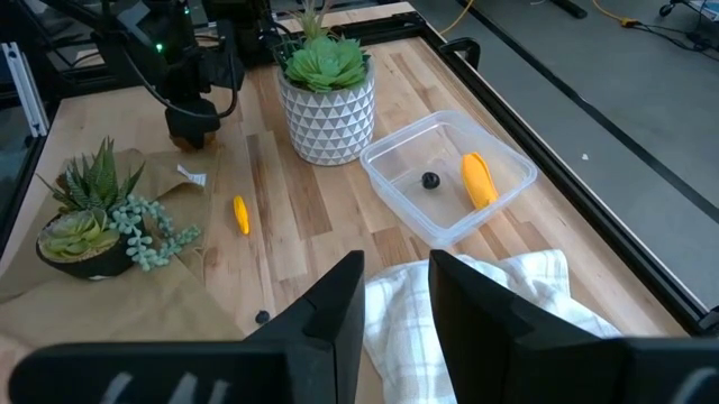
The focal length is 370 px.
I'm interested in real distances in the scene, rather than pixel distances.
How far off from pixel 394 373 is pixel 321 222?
0.218m

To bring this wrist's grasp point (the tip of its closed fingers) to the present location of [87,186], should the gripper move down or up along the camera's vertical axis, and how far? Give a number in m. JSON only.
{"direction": "up", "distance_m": 0.035}

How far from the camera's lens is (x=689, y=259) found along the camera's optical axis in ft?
4.707

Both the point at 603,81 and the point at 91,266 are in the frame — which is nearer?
the point at 91,266

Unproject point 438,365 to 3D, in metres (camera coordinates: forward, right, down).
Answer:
(0.326, 0.065, 0.147)

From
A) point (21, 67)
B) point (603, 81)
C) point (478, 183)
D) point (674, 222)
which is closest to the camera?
point (478, 183)

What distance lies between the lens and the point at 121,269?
41.0cm

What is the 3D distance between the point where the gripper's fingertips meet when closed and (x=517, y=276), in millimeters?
326

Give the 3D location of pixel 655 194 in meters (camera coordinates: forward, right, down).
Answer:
(1.654, 1.325, -0.036)

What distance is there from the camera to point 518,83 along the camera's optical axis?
2228mm

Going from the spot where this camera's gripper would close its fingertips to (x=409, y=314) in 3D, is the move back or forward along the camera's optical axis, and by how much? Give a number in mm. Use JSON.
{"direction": "forward", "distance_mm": 247}

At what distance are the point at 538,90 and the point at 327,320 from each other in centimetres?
246.4

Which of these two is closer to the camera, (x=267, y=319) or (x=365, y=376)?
(x=365, y=376)

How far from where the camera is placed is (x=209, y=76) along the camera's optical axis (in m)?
0.473

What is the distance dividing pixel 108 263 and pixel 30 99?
0.401m

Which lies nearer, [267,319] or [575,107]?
[267,319]

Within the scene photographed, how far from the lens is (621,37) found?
2.589 meters

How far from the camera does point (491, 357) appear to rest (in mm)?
65

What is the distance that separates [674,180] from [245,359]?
223.0 centimetres

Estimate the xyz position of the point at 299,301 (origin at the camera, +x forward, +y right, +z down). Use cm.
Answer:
(7.3, -1.3, 2.0)

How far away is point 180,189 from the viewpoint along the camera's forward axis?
506 millimetres

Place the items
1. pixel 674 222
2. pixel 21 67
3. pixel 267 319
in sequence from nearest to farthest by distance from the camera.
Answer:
pixel 267 319, pixel 21 67, pixel 674 222

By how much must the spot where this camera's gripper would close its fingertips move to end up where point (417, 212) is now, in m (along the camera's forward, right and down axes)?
(0.294, 0.046, -0.007)

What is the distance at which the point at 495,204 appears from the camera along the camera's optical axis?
1.344 feet

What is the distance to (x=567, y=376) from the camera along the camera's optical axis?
44mm

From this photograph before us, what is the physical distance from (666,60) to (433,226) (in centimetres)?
294.3

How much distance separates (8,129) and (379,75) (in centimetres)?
63.7
